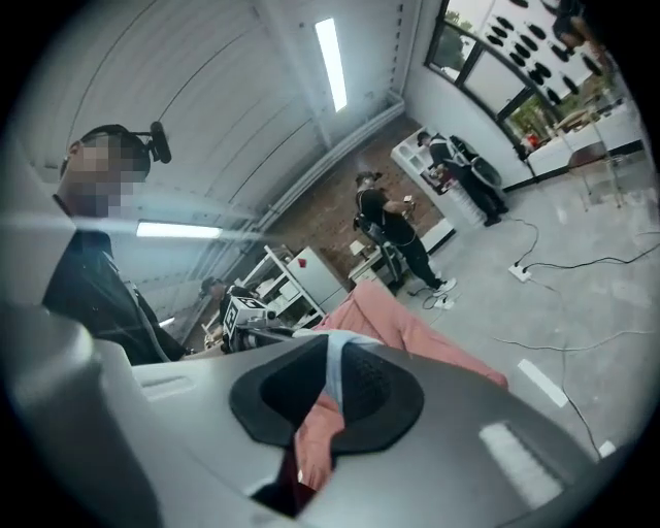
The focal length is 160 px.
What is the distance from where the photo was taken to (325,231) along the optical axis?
295.5cm

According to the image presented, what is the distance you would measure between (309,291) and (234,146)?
2.32m

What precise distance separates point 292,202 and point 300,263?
1263 millimetres

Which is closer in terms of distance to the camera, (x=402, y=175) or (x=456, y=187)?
(x=456, y=187)

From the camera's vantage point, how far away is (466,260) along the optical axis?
1.56 m

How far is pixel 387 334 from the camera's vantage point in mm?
595

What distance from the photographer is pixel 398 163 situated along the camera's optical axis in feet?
8.21

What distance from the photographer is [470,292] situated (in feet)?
3.74

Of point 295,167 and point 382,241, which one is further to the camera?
point 295,167

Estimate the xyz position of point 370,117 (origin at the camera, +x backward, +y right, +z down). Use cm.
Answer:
(-245.3, 75.1, -286.8)

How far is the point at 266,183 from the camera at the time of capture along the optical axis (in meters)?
2.47

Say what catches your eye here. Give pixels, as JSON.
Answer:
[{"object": "cloth", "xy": [335, 363]}]

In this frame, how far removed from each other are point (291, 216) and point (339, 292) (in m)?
1.81

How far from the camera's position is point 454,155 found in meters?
1.40

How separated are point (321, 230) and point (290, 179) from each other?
1210 millimetres

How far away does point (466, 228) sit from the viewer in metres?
2.05

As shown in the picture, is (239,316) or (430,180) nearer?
(239,316)

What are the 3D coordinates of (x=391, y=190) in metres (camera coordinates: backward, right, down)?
(-2.650, 1.070, -1.267)
